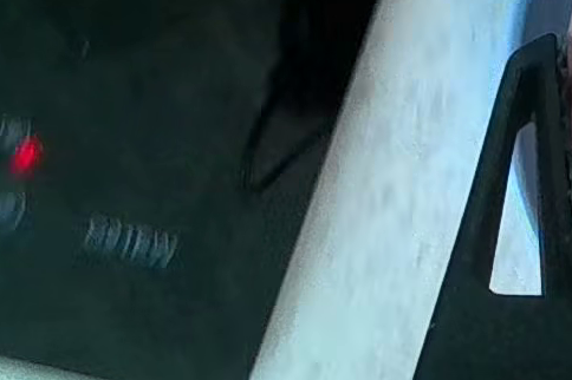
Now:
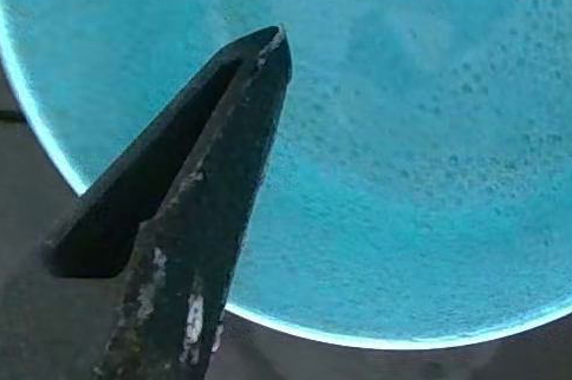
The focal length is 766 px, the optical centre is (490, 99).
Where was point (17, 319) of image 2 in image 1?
on the gripper
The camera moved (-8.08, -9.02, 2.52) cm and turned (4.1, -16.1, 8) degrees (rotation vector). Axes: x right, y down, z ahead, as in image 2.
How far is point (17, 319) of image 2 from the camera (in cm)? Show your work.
In image 1: it moves with the camera, so can't triangulate
Depth by eye ≈ 6.8 cm
